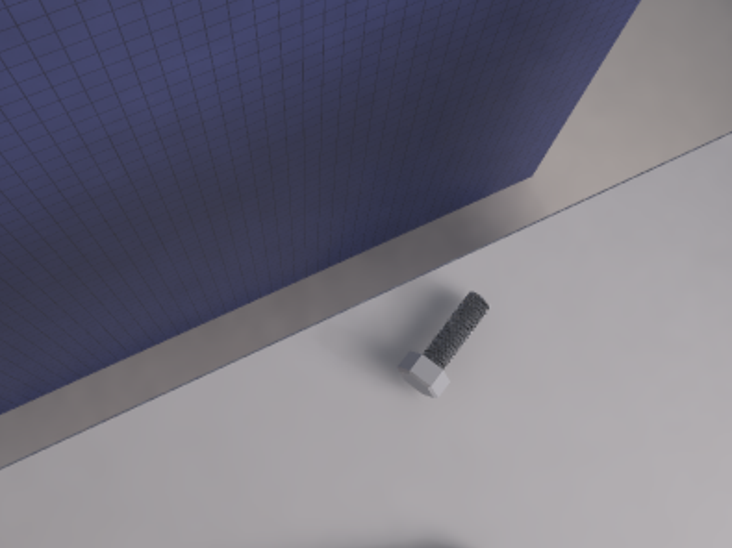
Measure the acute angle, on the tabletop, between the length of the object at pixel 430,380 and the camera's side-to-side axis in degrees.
53
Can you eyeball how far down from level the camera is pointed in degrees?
73
